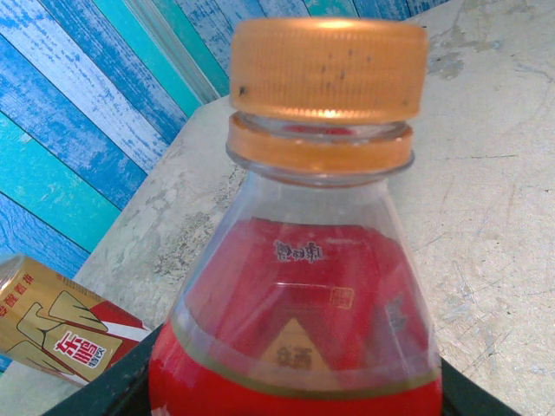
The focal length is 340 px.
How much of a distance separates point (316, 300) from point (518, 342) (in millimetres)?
179

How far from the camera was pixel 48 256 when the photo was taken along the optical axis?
51.1 centimetres

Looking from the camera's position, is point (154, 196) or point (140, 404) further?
point (154, 196)

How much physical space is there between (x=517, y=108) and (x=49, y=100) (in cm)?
64.3

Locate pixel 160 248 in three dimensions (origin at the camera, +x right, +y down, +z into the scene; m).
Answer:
(-0.155, 0.052, 0.442)

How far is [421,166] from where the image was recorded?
11.92 inches

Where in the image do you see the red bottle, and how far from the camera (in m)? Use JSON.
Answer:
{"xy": [303, 303], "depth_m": 0.061}

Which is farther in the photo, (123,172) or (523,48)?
(123,172)

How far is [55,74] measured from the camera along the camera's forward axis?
56.2 cm

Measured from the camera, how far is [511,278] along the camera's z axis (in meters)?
0.20

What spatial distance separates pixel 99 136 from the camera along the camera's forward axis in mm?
608

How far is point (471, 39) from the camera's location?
0.40 m

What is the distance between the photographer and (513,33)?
0.36 meters

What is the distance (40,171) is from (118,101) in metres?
0.20

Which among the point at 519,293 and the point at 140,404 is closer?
the point at 140,404

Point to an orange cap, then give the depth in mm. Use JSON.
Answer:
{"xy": [328, 69], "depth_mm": 58}

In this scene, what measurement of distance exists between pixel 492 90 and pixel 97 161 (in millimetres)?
596

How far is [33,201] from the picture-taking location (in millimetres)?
507

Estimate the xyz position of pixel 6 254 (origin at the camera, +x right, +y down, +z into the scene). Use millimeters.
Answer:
(-383, 64, 470)
